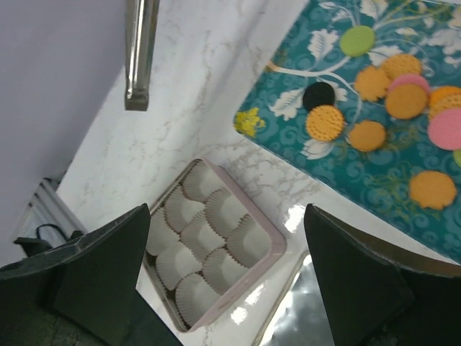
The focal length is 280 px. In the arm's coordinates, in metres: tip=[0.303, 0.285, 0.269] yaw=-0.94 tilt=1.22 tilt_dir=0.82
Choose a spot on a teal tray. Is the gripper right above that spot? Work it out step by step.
Teal tray: pixel (421, 29)
Where the gripper would land: (320, 241)
Offset right in the picture ≈ 0.158 m
Offset up in the picture ≈ 0.257 m
Picture right, in the arm's axes = (cos(yaw), sin(yaw)) = (cos(-0.94), sin(-0.94)) = (0.590, -0.808)
Picture up, in the arm's axes = (-sin(yaw), cos(yaw)) = (0.808, 0.590)
Move = offset right × picture right + offset up × picture up = 0.158 × (0.590, -0.808) + 0.257 × (0.808, 0.590) = (0.301, 0.024) m
New position = tip + move = (0.303, 0.285) + (0.301, 0.024) = (0.604, 0.309) m
Distance to move = √(0.301² + 0.024²) = 0.302 m
Lined up (within 0.02 m)? 0.302 ≥ 0.02, so no
